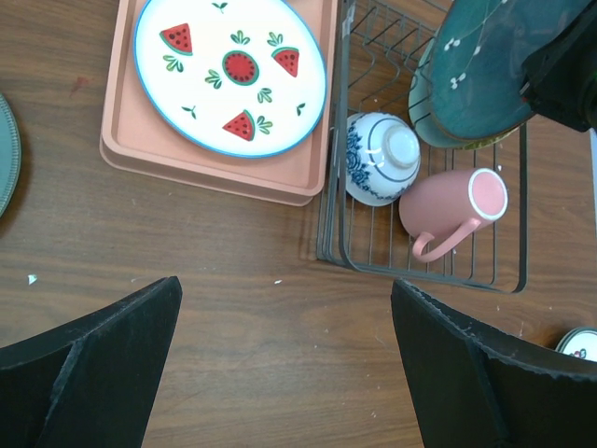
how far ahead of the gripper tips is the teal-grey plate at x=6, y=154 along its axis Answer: 6.8 in
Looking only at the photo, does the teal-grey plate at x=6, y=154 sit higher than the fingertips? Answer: yes
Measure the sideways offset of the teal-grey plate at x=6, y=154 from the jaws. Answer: 9.7 in to the left
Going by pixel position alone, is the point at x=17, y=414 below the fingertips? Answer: yes
